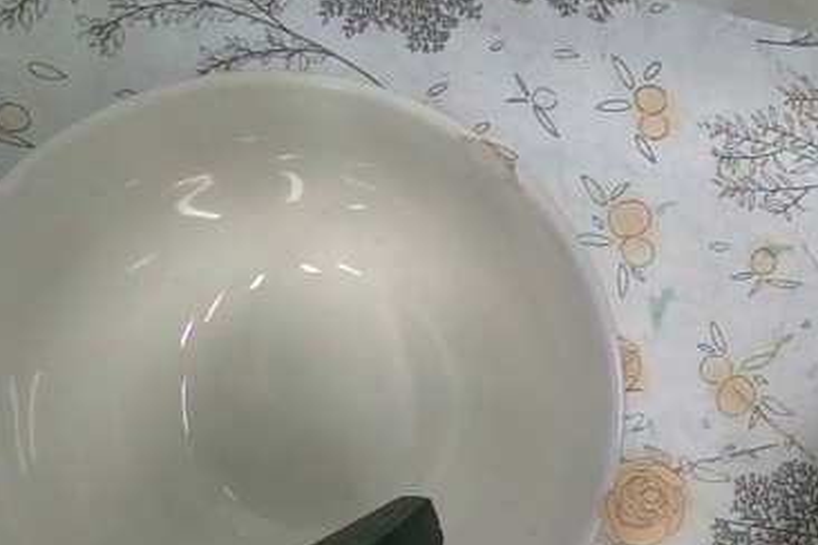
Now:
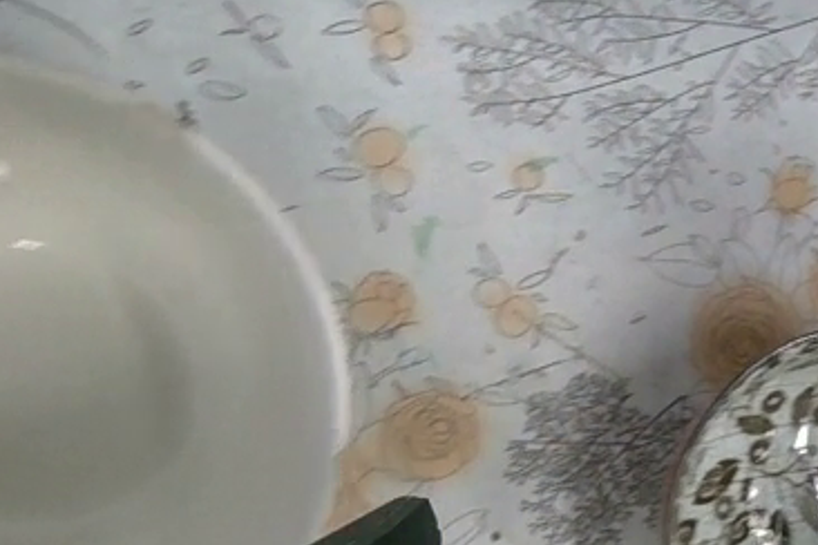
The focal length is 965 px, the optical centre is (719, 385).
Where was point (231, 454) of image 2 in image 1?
[477, 489]
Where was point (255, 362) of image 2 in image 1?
[521, 401]
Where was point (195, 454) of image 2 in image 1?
[436, 487]
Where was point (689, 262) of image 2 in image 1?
out of view
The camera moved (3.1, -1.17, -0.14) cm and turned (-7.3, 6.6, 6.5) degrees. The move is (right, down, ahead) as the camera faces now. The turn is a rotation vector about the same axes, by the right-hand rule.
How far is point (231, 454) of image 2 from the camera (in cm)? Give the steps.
Match in image 1: (477, 489)
Lens distortion: small
Without the rotation = (477, 489) rotated by (7.3, -6.6, -6.5) degrees = (364, 401)
Disparity in x = 364 - 231 = 133 px
Pixels from centre = 364 - 719 = -355 px
Depth = (focal length × move right - pixels from centre × move ahead) / disparity = (965 × 3.1 - (-355) × (-0.14)) / 133 = (2991.5 - 49.7) / 133 = 2941.8 / 133 = 22.1 cm
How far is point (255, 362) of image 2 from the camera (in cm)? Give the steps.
Match in image 1: (521, 401)
Lens distortion: small
Without the rotation = (521, 401) rotated by (7.3, -6.6, -6.5) degrees = (397, 306)
Disparity in x = 397 - 255 = 142 px
Pixels from centre = 397 - 719 = -322 px
Depth = (focal length × move right - pixels from centre × move ahead) / disparity = (965 × 3.1 - (-322) × (-0.14)) / 142 = (2991.5 - 45.08) / 142 = 2946.42 / 142 = 20.7 cm
